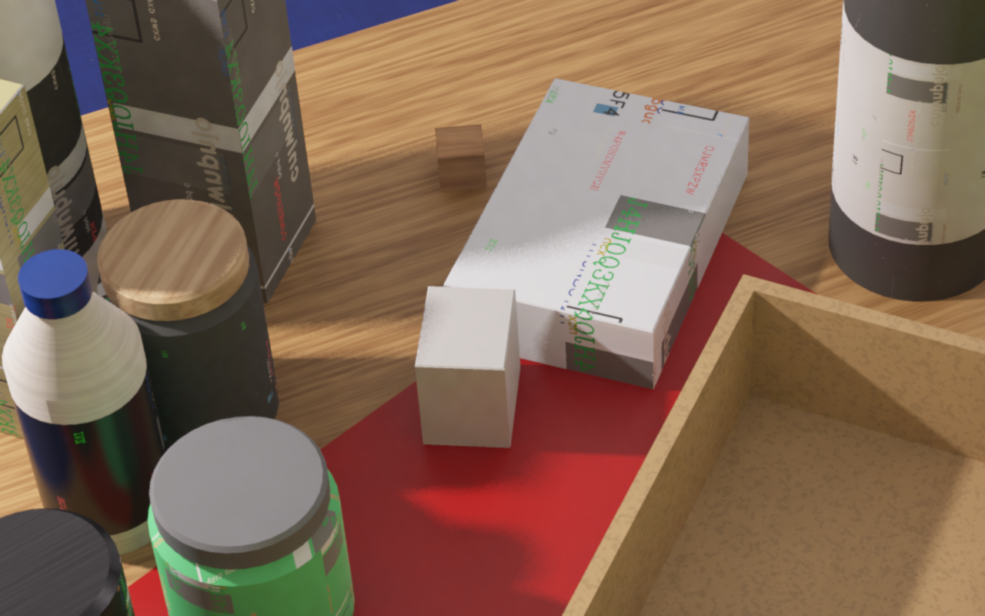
the jar near (192, 312) vs the cube near (461, 158), which is further away
the cube
the depth at pixel (145, 550)?
45.0 inches
I want to know how far the box near (607, 226) is from the camera.
48.0 inches
